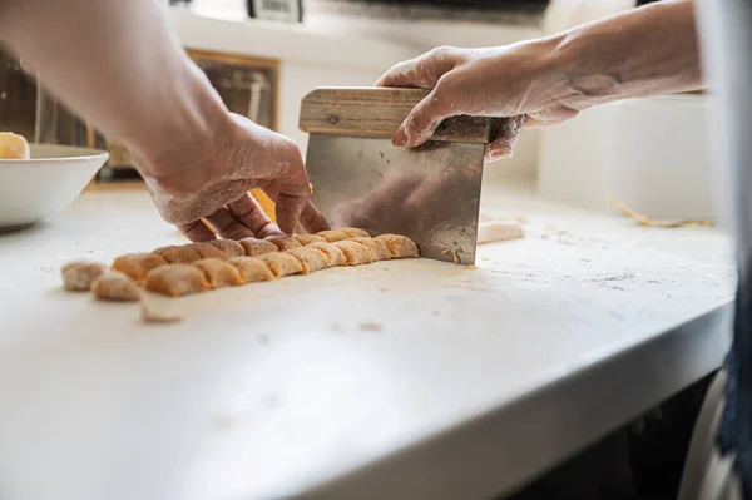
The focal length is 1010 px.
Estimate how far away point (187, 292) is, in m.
0.645
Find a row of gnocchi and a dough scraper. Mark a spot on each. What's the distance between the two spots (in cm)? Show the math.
Row of gnocchi: at (231, 263), depth: about 67.7 cm
Dough scraper: at (392, 171), depth: about 80.0 cm
Offset in the image plane: about 13.1 cm
Depth offset = 80.0 - 67.7 = 12.3 cm
Straight-line distance = sqrt(offset in the image plane^2 + depth offset^2) = sqrt(13.1^2 + 12.3^2) = 18.0 cm
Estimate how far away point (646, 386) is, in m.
0.592
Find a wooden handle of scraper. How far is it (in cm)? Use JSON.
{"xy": [379, 115], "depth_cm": 79.8}
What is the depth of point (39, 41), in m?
0.582
